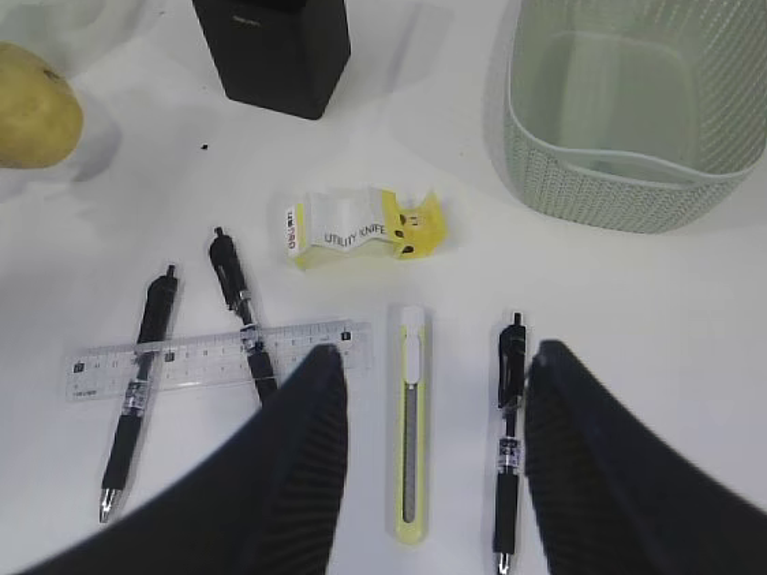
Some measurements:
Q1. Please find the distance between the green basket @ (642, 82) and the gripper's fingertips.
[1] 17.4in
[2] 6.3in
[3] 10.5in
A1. 1

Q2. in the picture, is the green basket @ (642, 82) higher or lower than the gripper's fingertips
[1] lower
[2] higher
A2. 2

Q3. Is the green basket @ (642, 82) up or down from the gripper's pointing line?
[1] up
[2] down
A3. 2

